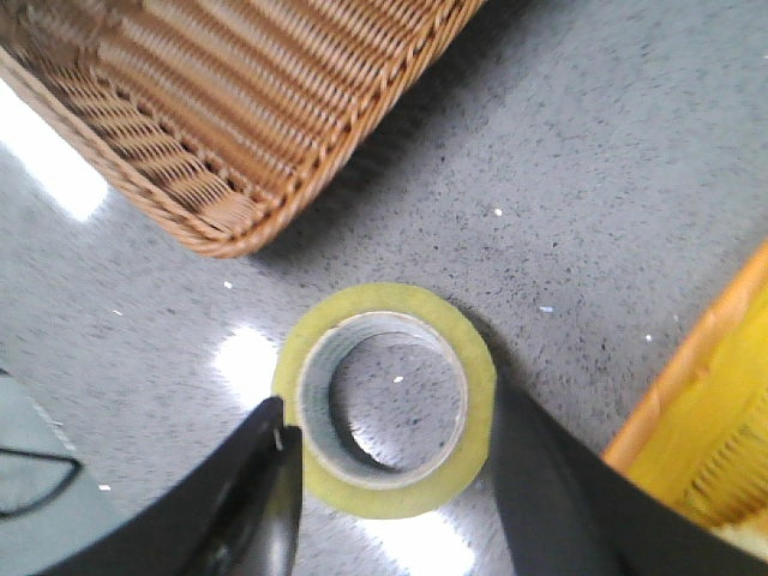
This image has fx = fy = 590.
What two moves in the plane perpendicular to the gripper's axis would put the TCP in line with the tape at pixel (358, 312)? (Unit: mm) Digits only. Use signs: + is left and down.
15, 48

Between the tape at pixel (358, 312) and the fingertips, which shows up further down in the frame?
the fingertips

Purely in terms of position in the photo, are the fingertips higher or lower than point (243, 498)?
higher

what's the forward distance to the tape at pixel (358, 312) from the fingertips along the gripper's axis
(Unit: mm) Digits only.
166

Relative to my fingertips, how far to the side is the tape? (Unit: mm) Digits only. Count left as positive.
15

